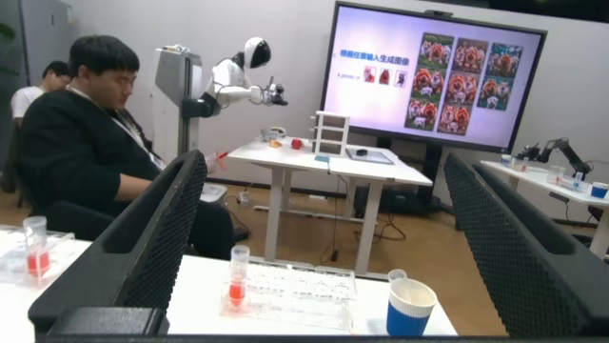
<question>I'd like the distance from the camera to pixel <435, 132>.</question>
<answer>304 centimeters</answer>
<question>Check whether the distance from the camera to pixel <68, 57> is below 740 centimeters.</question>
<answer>Yes</answer>
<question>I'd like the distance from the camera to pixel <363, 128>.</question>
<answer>307 centimeters</answer>
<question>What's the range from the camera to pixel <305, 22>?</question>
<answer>309 centimeters</answer>
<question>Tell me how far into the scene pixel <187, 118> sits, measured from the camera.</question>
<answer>215 centimeters</answer>
